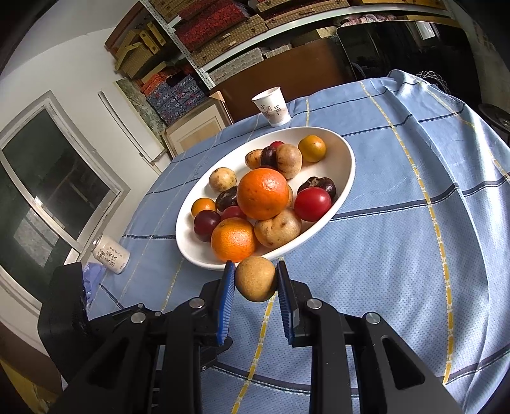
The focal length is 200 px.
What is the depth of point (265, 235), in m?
0.174
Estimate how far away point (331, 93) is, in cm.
40.7
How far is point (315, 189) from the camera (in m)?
0.162
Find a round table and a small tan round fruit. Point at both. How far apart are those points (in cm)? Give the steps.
Round table: pixel (414, 239), depth ≈ 13.1 cm
Small tan round fruit: pixel (255, 279), depth ≈ 11.2 cm
Difference across the image ≈ 14.2 cm
Depth difference = 13.1 - 11.2 = 1.9 cm
Straight-line distance = √(difference across the image² + depth difference²) = √(14.2² + 1.9²) = 14.3 cm
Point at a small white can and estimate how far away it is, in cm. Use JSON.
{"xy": [111, 255], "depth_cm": 33.8}
